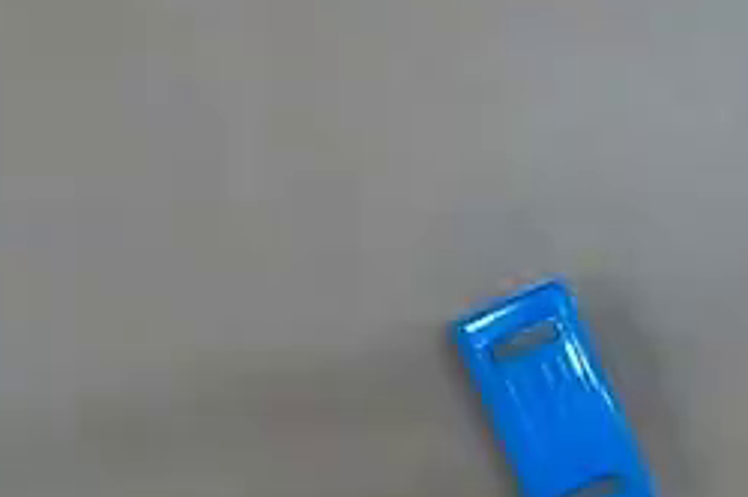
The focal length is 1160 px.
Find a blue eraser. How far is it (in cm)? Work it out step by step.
Position in the image: (561, 429)
Edge pixels: (500, 439), (612, 389)
Span in pixels = √((612 - 500)² + (439 - 389)²) = 123 px
True span ≈ 5.2 cm
Depth = focal length · true span / span in pixels = 1160 · 5.2 / 123 = 49.0 cm
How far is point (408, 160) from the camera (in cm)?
52.1
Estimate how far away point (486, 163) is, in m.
0.519
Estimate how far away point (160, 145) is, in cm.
52.7
